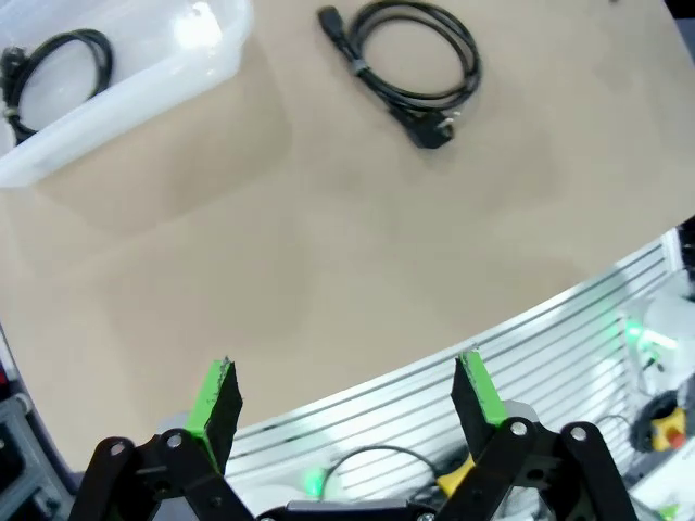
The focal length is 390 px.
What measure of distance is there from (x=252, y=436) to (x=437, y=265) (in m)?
0.377

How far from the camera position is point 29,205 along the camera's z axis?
13.53 inches

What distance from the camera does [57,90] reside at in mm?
330

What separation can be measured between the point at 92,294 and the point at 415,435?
1.632 ft

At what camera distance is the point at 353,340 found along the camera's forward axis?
0.401 meters

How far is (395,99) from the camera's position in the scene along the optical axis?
37.5 cm

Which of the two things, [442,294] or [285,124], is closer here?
[285,124]

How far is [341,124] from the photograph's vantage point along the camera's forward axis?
38.7 cm

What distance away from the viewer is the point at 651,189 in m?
0.449

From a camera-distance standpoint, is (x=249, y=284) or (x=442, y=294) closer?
(x=249, y=284)

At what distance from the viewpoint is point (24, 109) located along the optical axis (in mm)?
322

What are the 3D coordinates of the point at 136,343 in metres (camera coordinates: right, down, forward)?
(-0.222, 0.081, 0.370)

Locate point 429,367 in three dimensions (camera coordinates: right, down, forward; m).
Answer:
(0.126, 0.152, 0.571)

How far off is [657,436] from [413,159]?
801 millimetres

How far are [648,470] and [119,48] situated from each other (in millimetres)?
1297

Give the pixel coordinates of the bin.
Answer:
[186, 59]

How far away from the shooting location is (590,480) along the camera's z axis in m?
0.071

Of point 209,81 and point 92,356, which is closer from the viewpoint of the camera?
point 209,81
